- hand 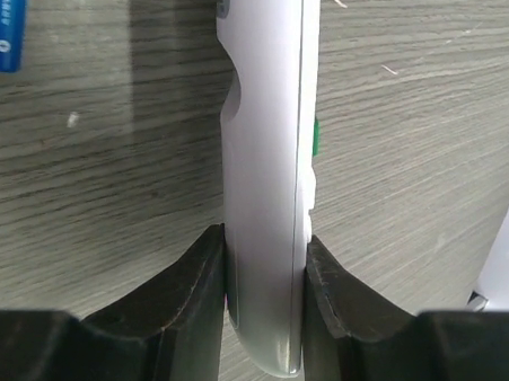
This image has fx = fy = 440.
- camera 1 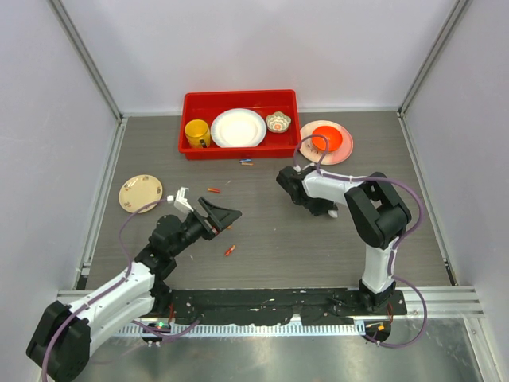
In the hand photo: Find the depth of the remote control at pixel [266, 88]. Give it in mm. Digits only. 98
